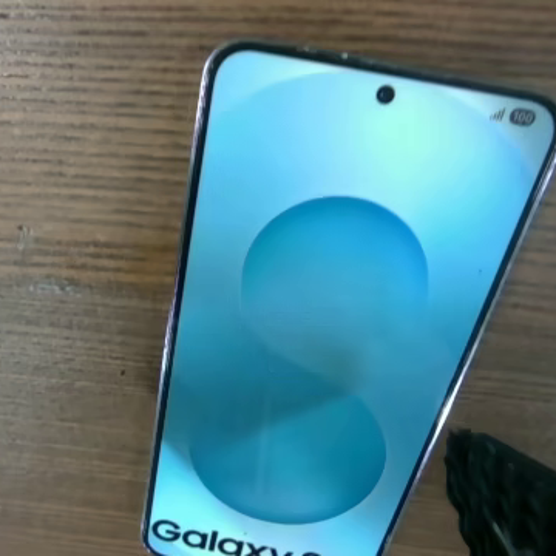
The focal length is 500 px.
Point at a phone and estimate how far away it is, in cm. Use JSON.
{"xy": [372, 164], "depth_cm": 10.1}
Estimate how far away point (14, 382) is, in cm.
14.1
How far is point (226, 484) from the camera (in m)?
0.14
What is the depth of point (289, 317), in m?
0.12
